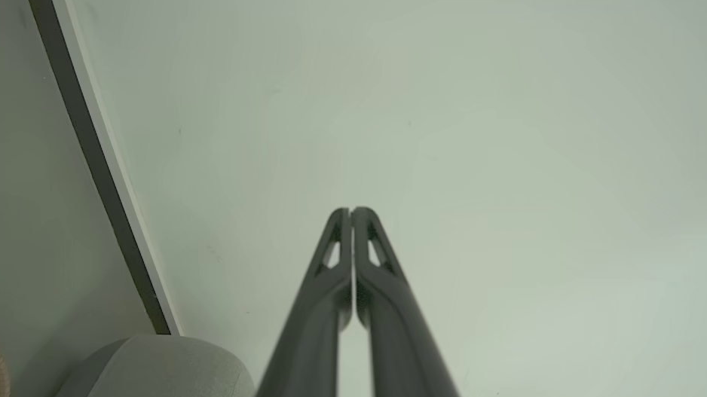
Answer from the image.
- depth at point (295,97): 624mm
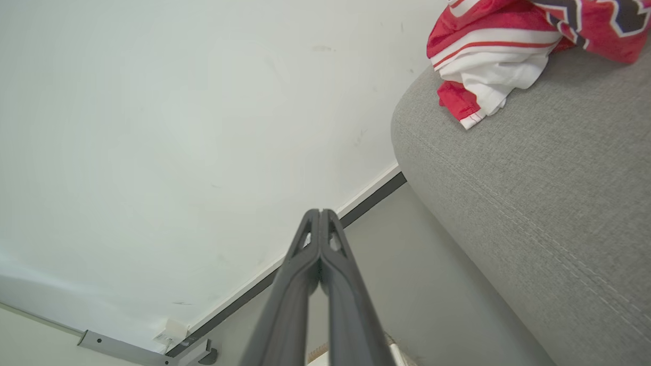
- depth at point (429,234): 615mm
